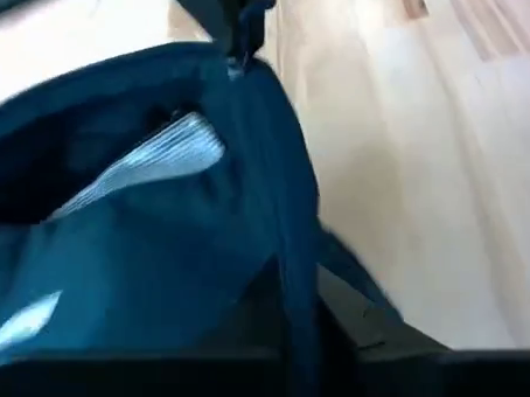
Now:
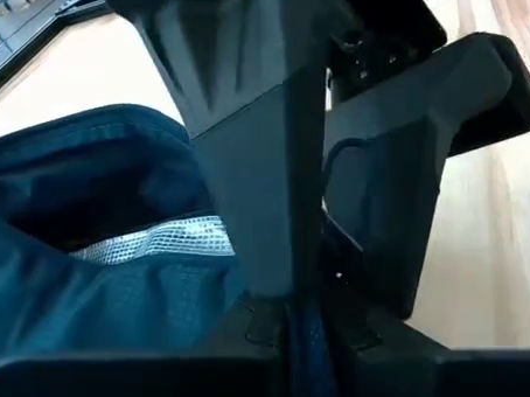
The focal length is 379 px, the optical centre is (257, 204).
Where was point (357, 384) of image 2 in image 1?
on the gripper
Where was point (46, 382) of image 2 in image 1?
on the gripper
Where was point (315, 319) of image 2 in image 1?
on the gripper
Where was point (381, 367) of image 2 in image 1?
on the gripper
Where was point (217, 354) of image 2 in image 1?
on the gripper
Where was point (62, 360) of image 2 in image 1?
on the gripper
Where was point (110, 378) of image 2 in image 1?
on the gripper
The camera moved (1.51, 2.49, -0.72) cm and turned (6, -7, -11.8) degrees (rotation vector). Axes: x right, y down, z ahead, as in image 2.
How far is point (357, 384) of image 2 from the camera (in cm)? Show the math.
In image 1: it moves with the camera, so can't triangulate
Depth by eye ≈ 5.7 cm
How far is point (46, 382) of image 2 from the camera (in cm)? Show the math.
In image 1: it moves with the camera, so can't triangulate
Depth by eye ≈ 3.4 cm
